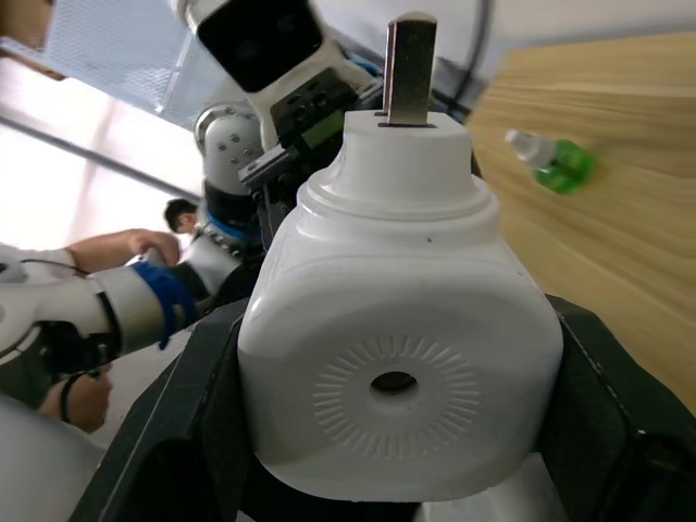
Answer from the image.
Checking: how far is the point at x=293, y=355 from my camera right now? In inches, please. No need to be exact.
3 in

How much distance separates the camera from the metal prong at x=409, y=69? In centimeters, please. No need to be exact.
7 cm

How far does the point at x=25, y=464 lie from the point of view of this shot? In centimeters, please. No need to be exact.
22 cm

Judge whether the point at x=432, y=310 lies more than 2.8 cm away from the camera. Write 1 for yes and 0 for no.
1

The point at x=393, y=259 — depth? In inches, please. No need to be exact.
3 in

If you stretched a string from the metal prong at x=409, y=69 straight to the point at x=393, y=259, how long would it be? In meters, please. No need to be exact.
0.03 m

